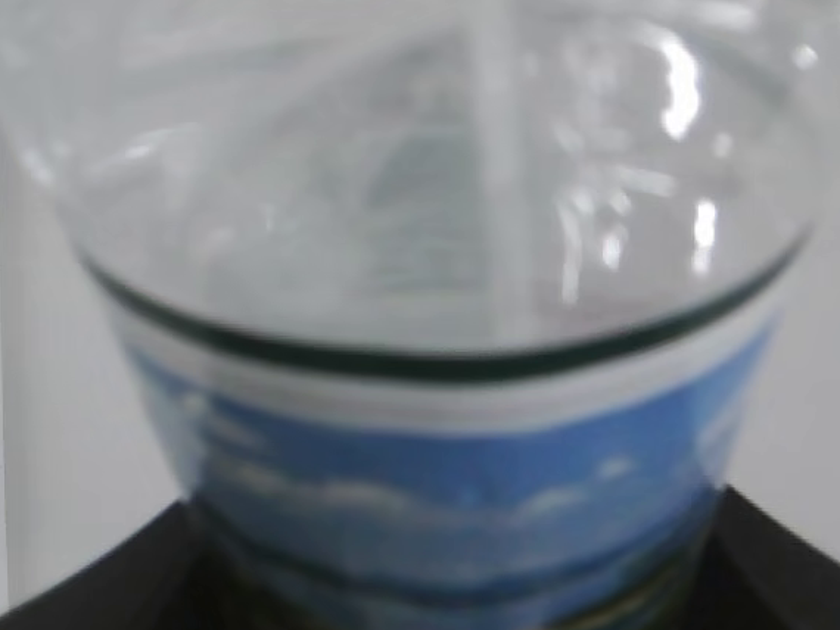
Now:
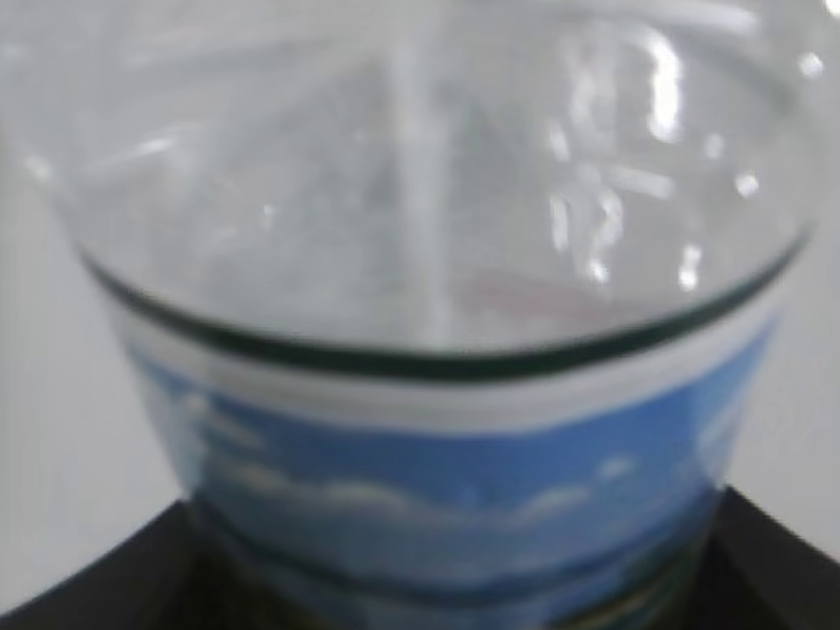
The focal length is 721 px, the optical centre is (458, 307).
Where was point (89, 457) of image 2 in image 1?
[123, 474]
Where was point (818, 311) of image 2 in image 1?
out of view
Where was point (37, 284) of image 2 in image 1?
[64, 308]
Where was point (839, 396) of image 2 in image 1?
out of view
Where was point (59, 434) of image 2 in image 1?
[94, 454]
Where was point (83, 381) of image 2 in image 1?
[114, 400]
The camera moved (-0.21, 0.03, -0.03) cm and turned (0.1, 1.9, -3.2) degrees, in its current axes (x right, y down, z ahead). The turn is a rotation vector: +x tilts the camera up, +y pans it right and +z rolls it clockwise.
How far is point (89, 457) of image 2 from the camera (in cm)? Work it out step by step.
In image 1: (123, 474)
Lens distortion: small
Corrected for the turn = (123, 474) rotated by (-0.1, -1.9, 3.2) degrees = (84, 458)
Disparity in x = 84 - 89 = -5 px, too small to triangulate
Estimated depth ≈ 38.0 cm
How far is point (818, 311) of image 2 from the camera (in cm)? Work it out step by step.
In image 1: out of view, so can't triangulate
Estimated depth ≈ 33.6 cm
